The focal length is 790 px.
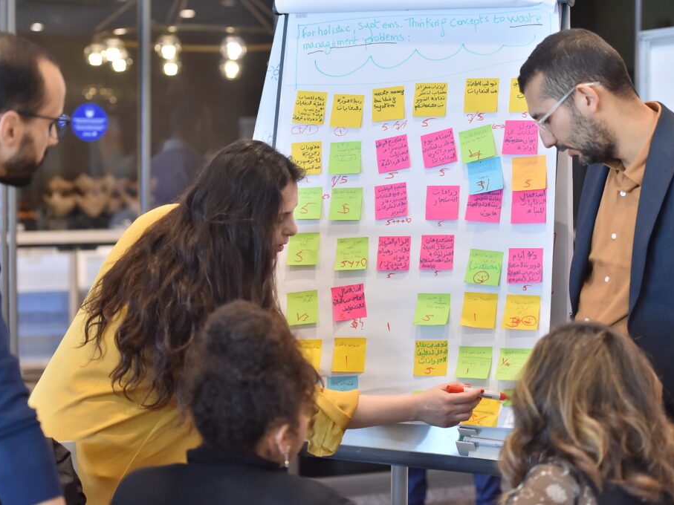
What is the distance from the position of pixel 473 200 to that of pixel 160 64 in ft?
10.3

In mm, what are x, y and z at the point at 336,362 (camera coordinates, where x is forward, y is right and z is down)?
(2408, -2, 333)

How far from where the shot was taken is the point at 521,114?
7.73 feet

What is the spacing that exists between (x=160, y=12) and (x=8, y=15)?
89 cm

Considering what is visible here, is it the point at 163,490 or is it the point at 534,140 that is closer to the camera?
the point at 163,490

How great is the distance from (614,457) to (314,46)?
1.65 m

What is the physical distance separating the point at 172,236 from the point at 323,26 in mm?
1106

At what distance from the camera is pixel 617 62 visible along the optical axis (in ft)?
6.64

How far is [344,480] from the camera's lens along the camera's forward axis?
4.27 meters

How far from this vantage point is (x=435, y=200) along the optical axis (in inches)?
94.2

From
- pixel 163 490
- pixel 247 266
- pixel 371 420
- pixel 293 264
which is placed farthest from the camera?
pixel 293 264

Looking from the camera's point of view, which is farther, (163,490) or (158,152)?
(158,152)

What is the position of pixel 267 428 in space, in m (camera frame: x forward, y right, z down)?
(1.31, -0.12, 0.29)

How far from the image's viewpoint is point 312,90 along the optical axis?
2.53 metres

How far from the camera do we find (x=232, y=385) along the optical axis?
1.29m

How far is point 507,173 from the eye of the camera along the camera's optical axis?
2340mm

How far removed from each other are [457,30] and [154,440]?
1.50 m

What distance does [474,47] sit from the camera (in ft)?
7.93

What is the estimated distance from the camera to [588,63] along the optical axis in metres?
2.02

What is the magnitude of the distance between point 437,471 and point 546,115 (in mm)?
2783

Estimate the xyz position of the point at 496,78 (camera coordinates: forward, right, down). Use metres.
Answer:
(2.39, 0.48, -0.52)

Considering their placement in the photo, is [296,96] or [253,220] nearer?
[253,220]

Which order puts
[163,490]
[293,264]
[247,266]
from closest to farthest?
[163,490], [247,266], [293,264]
